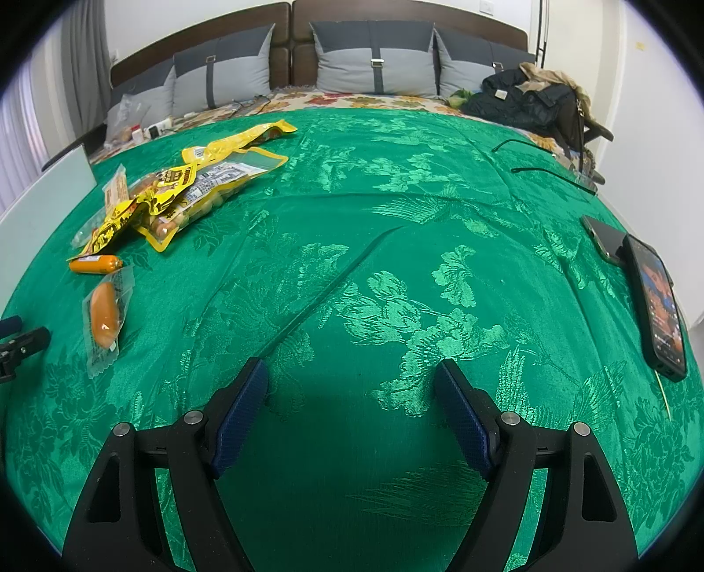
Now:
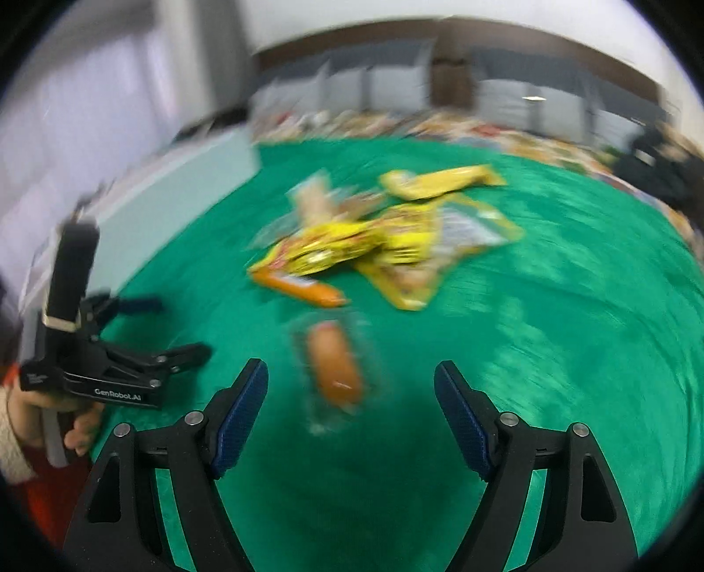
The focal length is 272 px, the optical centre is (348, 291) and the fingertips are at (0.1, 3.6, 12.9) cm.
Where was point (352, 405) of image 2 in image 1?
[113, 342]
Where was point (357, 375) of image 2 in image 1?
[112, 314]
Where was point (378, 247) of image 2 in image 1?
[145, 209]
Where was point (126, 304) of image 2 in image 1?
[2, 326]
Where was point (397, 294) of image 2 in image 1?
[156, 242]
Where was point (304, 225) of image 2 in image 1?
[107, 213]
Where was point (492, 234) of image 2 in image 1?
[258, 167]
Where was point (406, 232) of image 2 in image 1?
[167, 189]
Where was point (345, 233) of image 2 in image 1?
[125, 206]
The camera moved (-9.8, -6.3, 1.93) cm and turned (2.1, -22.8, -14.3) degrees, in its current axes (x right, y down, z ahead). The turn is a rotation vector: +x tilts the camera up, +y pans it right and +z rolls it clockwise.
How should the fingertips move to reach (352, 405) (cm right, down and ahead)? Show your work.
In image 1: (113, 342)
Lens distortion: too large to triangulate
Depth ≈ 15.6 cm
Right of the camera ≈ 0.2 cm
Down from the camera ≈ 7.0 cm
Offset = (right, down, depth) - fingertips = (0.2, 7.0, 15.6) - (0.1, 3.6, 12.9) = (0.1, 3.4, 2.7) cm
Between the fingers? no
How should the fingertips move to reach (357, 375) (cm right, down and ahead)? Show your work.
In image 1: (112, 314)
Lens distortion: too large to triangulate
Depth ≈ 15.9 cm
Right of the camera ≈ 0.6 cm
Down from the camera ≈ 5.1 cm
Offset = (right, down, depth) - fingertips = (0.6, 5.1, 15.9) - (0.1, 3.6, 12.9) = (0.5, 1.5, 3.0) cm
Between the fingers? no
